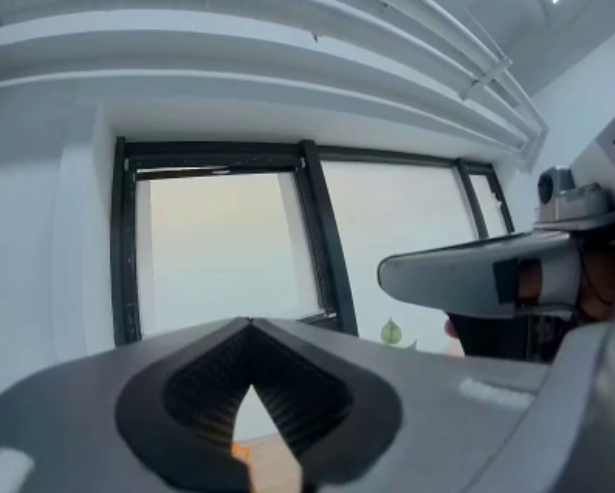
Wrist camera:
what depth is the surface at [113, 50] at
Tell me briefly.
Somewhere near 17.4 inches.
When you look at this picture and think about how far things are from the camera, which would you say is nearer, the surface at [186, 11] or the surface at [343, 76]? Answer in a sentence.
The surface at [186, 11] is closer to the camera.
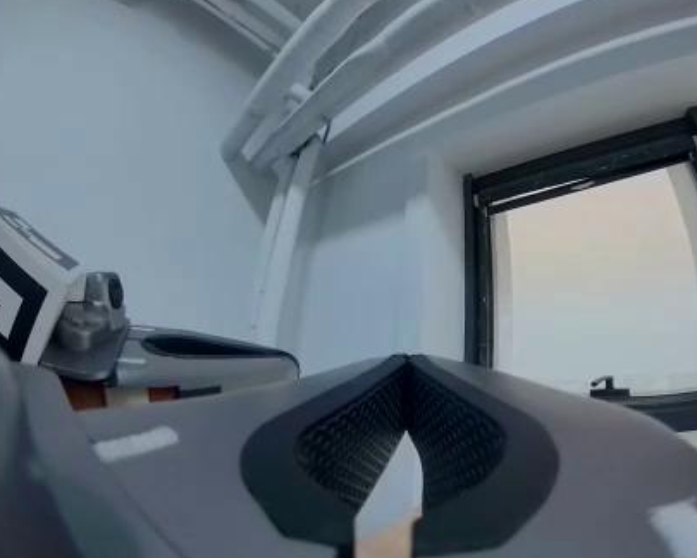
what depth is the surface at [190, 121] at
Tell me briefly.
Somewhere near 49.8 inches.
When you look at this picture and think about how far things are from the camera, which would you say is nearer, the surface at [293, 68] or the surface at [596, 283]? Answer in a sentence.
The surface at [596, 283] is closer to the camera.
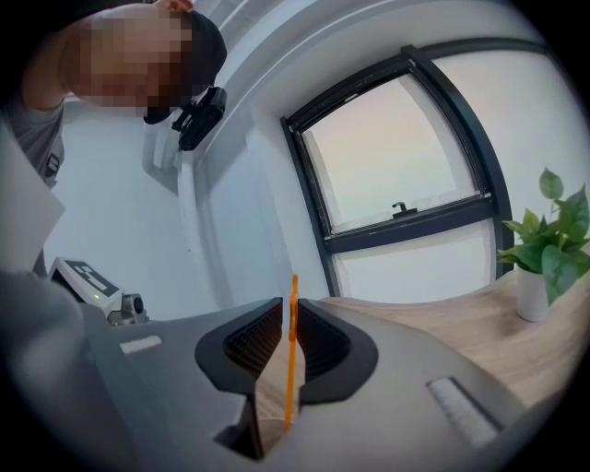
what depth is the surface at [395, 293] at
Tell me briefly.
Somewhere near 23.0 inches.
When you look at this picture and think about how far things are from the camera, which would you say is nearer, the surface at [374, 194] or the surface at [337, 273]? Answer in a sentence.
The surface at [374, 194] is closer to the camera.
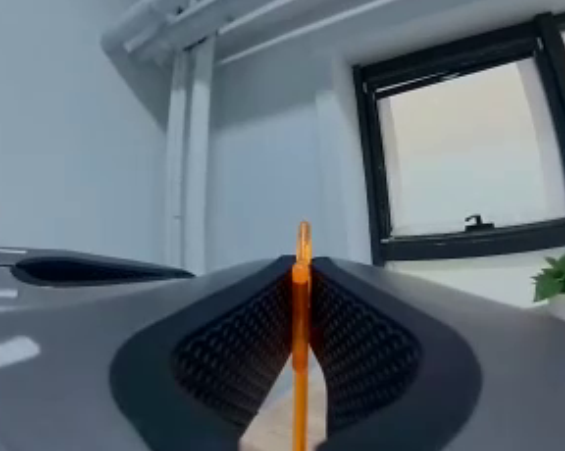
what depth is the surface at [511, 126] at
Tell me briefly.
Somewhere near 36.3 inches.
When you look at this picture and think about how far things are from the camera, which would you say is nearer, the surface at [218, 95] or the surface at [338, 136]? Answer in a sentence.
The surface at [338, 136] is closer to the camera.
